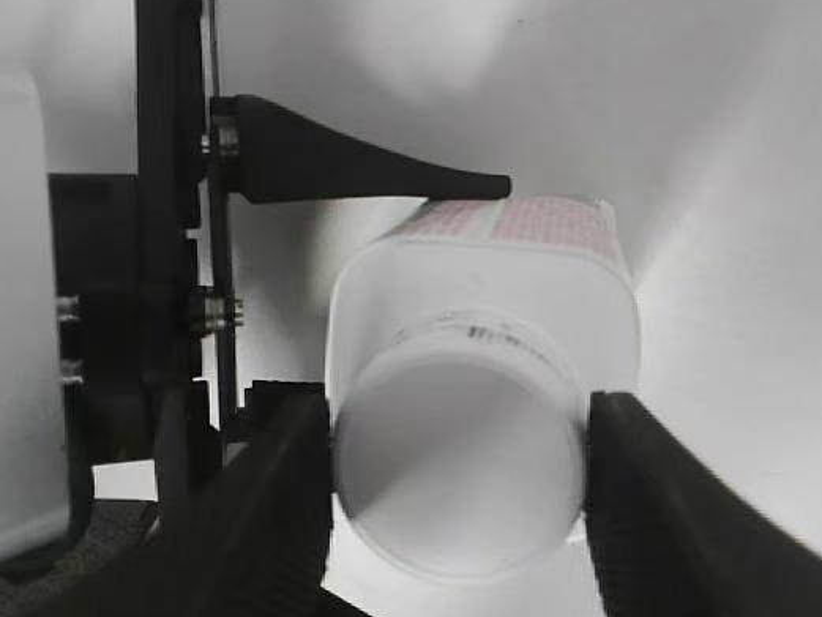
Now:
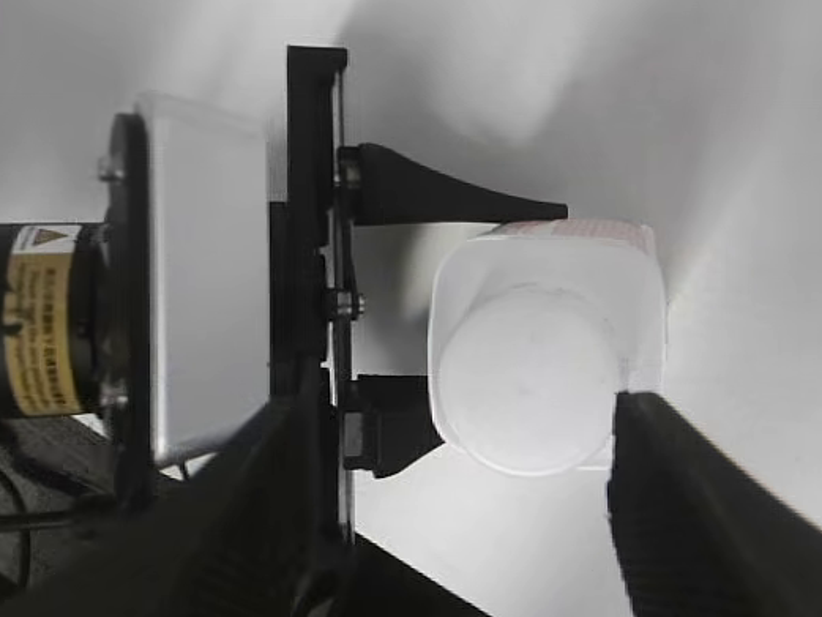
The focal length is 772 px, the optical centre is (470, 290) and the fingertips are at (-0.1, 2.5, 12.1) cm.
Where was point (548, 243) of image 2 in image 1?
[484, 253]
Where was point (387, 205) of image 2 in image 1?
[272, 181]
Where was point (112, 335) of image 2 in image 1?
out of view
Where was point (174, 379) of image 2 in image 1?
out of view
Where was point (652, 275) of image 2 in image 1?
[618, 295]
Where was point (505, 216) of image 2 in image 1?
[431, 193]
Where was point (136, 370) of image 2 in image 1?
out of view
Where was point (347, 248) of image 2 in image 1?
[222, 236]
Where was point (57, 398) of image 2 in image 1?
out of view
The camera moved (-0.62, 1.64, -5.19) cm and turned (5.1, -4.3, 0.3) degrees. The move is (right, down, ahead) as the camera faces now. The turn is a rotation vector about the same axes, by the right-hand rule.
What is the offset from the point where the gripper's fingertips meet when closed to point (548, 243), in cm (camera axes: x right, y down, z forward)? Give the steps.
Same point in image 1: (484, 253)
Lens distortion: small
With the camera's turn undone = (484, 253) rotated by (-5.1, 4.3, -0.3) degrees = (542, 322)
Parallax in y = 322 - 243 = 79 px
Pixels from centre = 322 - 290 = 32 px
Depth = (focal length * move down - pixels from centre * move ahead) / parallax = (772 * 1.64 - 32 * (-5.19)) / 79 = (1266.08 - (-166.08)) / 79 = 1432.16 / 79 = 18.1 cm
Right of the camera = (x - centre x) * depth / focal length = (548 - 470) * 18.1 / 772 = 1.8 cm
Down from the camera = (y - centre y) * depth / focal length = (243 - 290) * 18.1 / 772 = -1.1 cm
From the fingertips = (right, down, depth) - fingertips = (1.8, -1.1, 18.1) - (-0.1, 2.5, 12.1) = (1.9, -3.6, 6.0) cm
Between the fingers? no
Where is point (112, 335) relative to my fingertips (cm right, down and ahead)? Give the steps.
Same point in image 1: out of view, so can't triangulate
Depth: about 16.3 cm
Right of the camera = (x - centre x) * depth / focal length = (112 - 470) * 16.3 / 772 = -7.6 cm
Down from the camera = (y - centre y) * depth / focal length = (335 - 290) * 16.3 / 772 = 1.0 cm
From the fingertips = (right, down, depth) - fingertips = (-7.6, 1.0, 16.3) - (-0.1, 2.5, 12.1) = (-7.5, -1.5, 4.2) cm
Between the fingers? no
